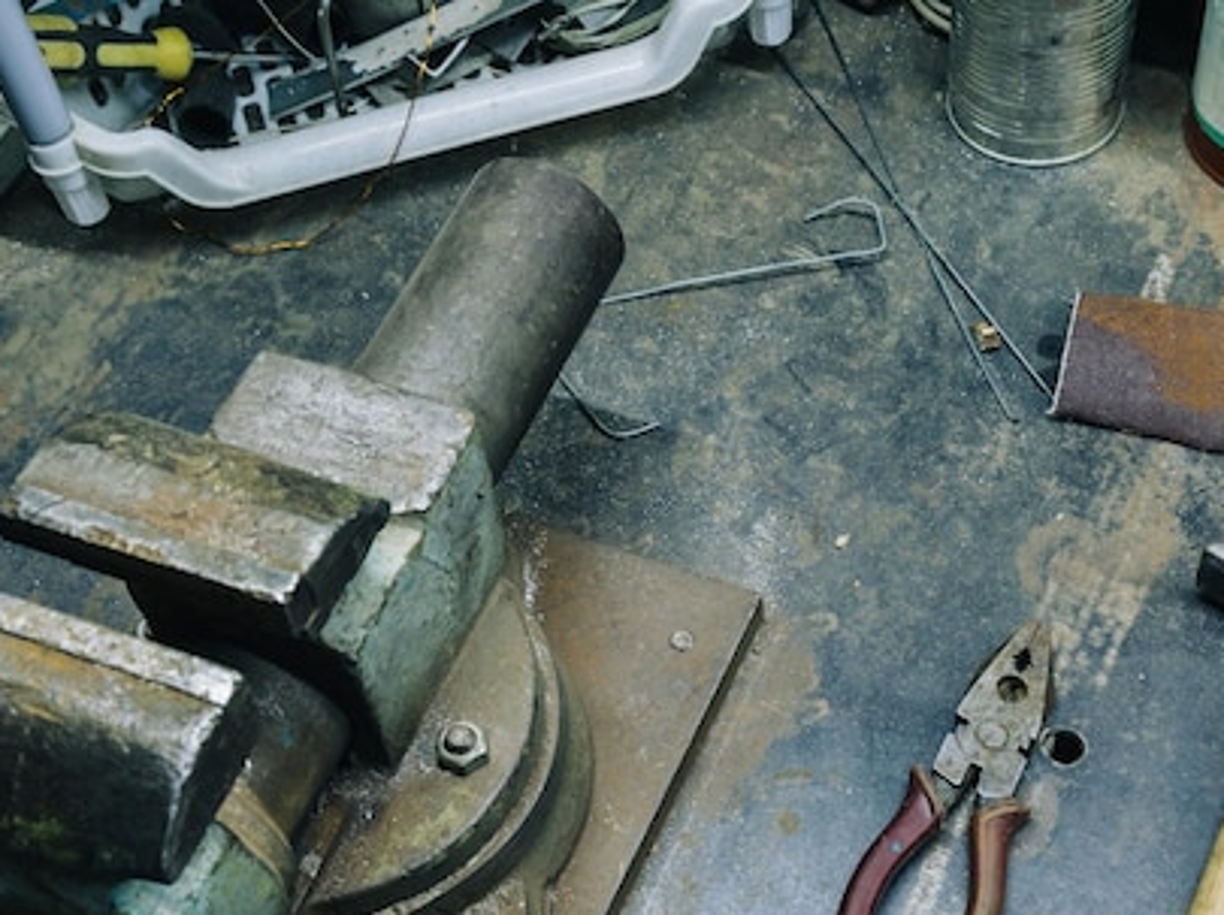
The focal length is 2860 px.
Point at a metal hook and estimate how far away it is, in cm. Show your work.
Position in the image: (787, 264)
Endpoints: (599, 303), (884, 221)
Size in the image = sqrt((884 - 599)**2 + (303 - 221)**2) = 297 px
Physical size ~ 12.5 cm
Distance = focal length * physical size / size in the image = 2860 * 12.5 / 297 = 120.4 cm
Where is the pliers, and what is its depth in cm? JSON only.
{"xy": [917, 819], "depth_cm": 103.0}
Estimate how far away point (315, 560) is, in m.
0.887
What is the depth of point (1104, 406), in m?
1.135
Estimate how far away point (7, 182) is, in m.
1.229
